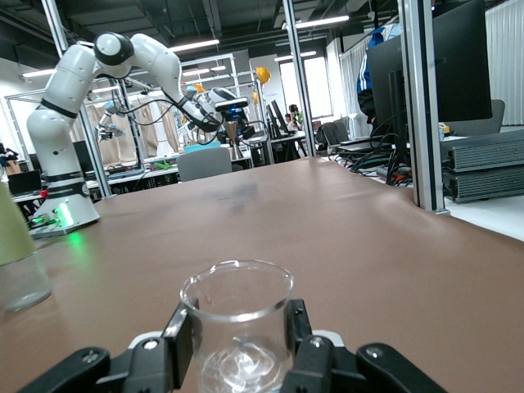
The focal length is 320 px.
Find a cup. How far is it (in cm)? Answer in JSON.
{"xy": [237, 300], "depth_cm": 16.6}
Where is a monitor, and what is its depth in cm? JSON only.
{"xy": [459, 29], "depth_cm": 89.5}
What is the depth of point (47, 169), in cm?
100.6
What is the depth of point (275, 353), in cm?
13.6
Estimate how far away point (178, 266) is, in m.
0.599
